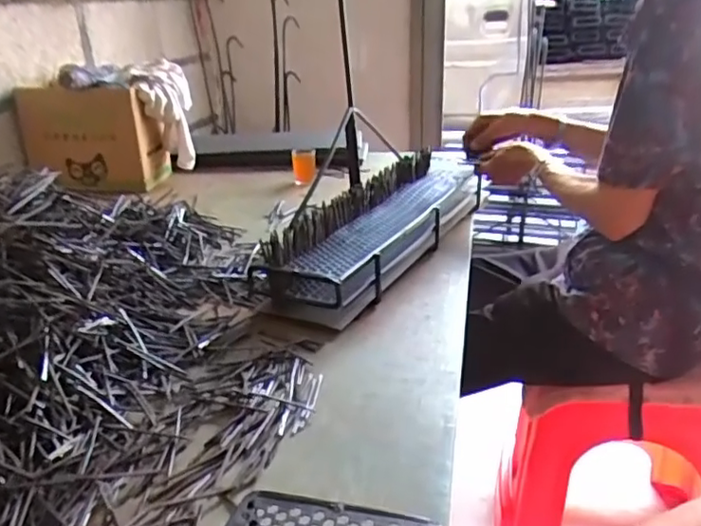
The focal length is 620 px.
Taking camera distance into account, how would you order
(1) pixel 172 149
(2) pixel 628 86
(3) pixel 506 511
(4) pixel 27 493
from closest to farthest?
(4) pixel 27 493 → (2) pixel 628 86 → (3) pixel 506 511 → (1) pixel 172 149

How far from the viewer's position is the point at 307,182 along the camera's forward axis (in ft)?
4.940

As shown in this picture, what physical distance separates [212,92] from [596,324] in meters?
1.982

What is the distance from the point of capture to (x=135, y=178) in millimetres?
1547

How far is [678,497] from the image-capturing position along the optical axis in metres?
1.361

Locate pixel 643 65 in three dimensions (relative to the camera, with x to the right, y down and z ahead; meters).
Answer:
(0.362, -0.244, 0.772)

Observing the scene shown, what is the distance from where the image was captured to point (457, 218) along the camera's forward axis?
120.5cm

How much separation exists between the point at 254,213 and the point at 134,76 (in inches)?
17.37

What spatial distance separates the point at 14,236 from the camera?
0.675 m

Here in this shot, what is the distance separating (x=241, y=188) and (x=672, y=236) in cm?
95.9

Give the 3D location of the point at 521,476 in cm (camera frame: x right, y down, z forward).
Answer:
(28.9, 36.1, 105.4)

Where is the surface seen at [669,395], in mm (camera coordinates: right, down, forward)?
(466, 193, 914)

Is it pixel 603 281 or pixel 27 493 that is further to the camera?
pixel 603 281

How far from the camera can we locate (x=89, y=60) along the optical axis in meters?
1.776

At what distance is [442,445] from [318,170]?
3.319 feet

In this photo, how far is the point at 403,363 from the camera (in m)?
0.746

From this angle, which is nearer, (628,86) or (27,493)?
(27,493)

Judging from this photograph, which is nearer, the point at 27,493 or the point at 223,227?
the point at 27,493

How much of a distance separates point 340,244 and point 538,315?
1.057 ft

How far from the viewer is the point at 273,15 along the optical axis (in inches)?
84.87

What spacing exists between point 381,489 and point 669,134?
0.568 m

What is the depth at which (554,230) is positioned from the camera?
264.5cm

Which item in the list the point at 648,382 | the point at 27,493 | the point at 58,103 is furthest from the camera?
the point at 58,103
